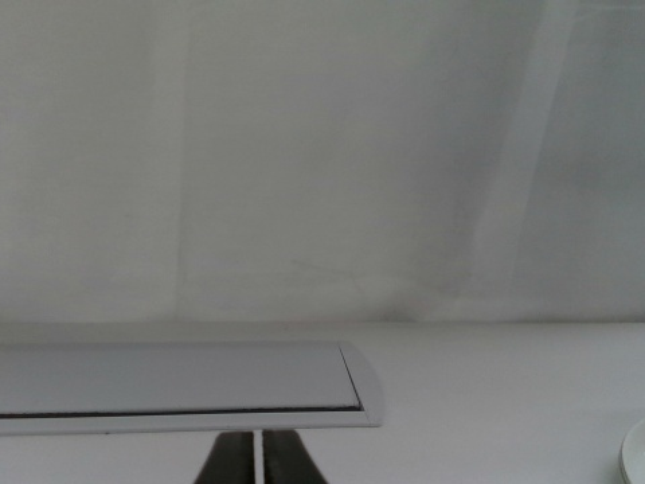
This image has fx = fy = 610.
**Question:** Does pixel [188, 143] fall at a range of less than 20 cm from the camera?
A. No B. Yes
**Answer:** A

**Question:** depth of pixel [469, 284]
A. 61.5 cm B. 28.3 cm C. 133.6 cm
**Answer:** A

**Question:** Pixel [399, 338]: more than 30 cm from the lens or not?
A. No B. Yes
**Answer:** B

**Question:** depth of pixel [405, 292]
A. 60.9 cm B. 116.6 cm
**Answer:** A

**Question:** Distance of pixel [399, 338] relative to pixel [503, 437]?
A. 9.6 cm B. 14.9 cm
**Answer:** B

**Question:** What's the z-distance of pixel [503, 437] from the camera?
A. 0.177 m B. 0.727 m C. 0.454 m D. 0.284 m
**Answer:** C

